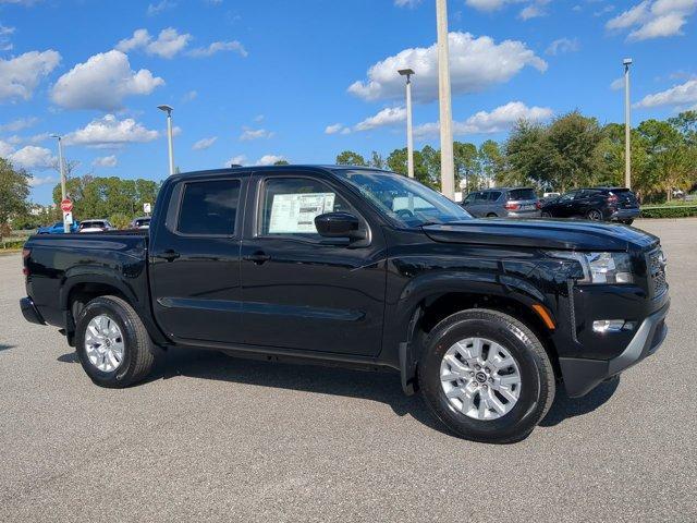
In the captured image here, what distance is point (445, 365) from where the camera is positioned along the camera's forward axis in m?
4.25

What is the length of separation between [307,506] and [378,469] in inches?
23.0

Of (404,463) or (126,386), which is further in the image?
(126,386)

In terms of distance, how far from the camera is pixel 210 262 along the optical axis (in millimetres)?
5145

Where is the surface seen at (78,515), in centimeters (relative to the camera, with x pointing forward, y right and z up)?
(337, -140, -132)

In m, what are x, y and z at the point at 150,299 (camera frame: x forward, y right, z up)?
(5.53, -1.69, -0.32)

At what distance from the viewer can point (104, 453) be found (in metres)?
4.22

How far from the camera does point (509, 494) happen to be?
3432 millimetres

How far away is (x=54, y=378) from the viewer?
6168mm

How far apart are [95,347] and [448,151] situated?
1185 cm

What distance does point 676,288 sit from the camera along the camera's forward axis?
1009 centimetres

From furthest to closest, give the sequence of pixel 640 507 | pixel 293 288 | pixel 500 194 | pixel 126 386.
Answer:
pixel 500 194
pixel 126 386
pixel 293 288
pixel 640 507

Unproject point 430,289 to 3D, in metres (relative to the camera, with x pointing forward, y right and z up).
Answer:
(4.23, 0.54, -0.18)

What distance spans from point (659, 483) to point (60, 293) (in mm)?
5168

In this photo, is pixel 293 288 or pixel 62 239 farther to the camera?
pixel 62 239

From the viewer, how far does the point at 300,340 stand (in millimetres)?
4773

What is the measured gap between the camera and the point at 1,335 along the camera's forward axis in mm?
8539

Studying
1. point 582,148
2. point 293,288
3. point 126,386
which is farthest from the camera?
point 582,148

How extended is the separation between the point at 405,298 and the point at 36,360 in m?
4.64

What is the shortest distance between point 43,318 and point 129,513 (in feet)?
11.6

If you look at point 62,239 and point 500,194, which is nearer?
point 62,239

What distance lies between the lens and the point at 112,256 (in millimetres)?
5719

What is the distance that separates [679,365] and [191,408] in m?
4.23
